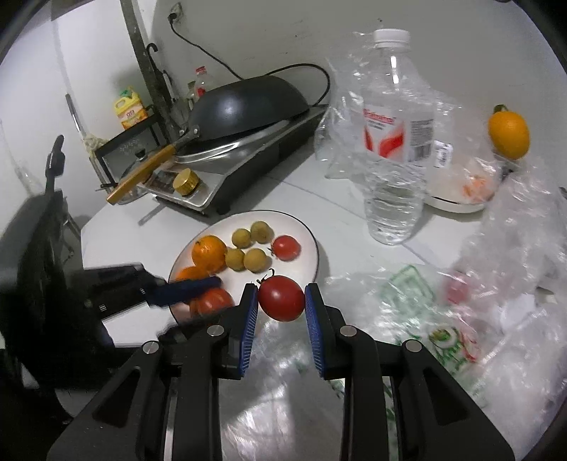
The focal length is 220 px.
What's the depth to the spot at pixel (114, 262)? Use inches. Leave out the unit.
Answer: 13.7
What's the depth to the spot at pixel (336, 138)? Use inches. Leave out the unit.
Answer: 10.7
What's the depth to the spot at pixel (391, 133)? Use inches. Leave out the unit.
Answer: 5.9
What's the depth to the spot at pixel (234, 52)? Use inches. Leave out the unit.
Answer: 20.5
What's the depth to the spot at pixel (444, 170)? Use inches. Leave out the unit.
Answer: 8.4
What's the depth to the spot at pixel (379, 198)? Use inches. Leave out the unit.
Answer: 8.1
